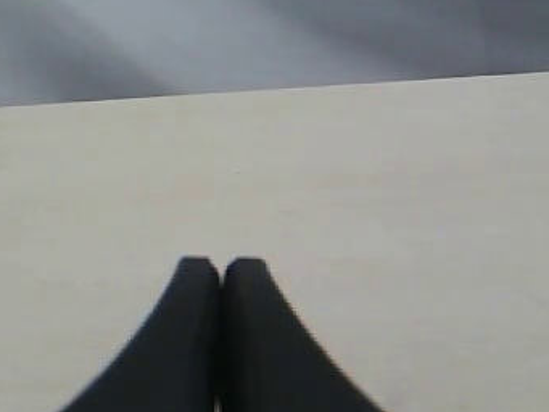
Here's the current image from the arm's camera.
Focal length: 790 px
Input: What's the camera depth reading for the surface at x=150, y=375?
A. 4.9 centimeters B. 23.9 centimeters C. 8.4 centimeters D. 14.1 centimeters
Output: C. 8.4 centimeters
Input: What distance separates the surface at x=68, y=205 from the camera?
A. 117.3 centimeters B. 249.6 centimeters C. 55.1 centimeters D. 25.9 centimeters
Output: C. 55.1 centimeters
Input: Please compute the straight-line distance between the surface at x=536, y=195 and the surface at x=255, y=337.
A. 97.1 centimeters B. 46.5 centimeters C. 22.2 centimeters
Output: B. 46.5 centimeters
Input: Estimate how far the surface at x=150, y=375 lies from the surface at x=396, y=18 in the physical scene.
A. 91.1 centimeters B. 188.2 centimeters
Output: A. 91.1 centimeters
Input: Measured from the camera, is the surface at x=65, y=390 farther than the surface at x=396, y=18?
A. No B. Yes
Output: A. No
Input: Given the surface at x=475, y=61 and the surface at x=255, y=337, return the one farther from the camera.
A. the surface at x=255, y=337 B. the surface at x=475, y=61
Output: B. the surface at x=475, y=61
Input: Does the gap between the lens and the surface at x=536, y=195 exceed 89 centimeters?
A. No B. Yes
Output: A. No
